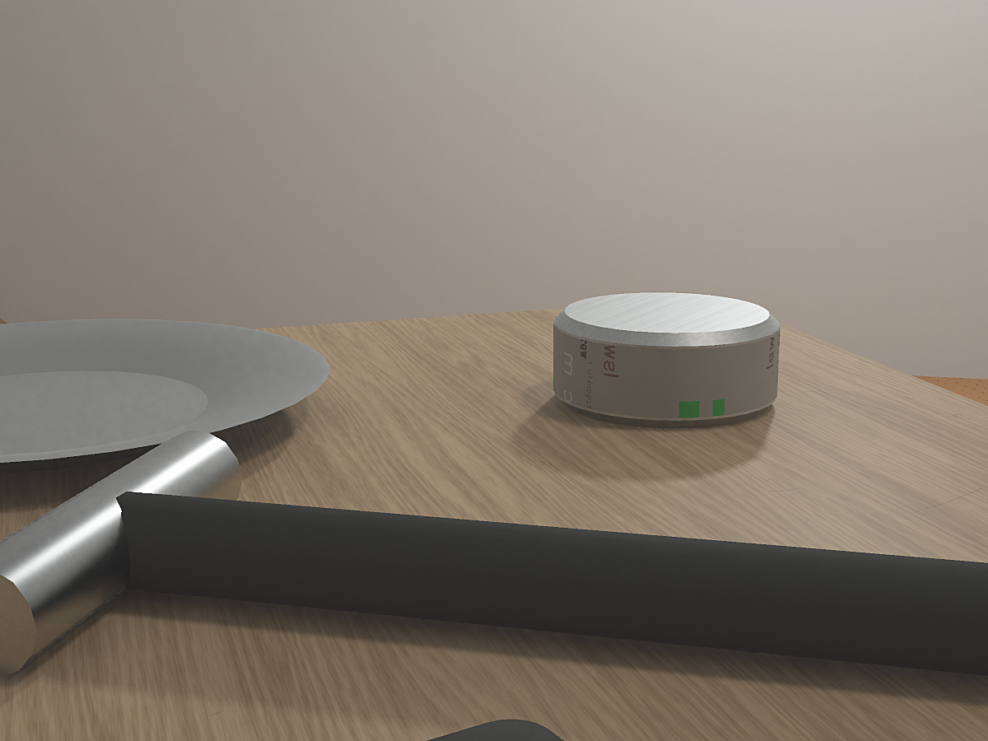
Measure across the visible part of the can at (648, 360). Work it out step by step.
True size: about 8.3 cm
Endpoints: (553, 360), (778, 360)
Size in the image = 778 - 553 = 225 px
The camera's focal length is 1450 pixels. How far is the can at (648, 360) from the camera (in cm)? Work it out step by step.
Distance = focal length * true size / size in the image = 1450 * 8.3 / 225 = 53.5 cm
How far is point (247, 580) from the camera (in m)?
0.352
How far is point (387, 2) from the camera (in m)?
3.539
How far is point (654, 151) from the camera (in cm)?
347.6
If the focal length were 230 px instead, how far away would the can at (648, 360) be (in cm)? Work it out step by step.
Distance = focal length * true size / size in the image = 230 * 8.3 / 225 = 8.5 cm
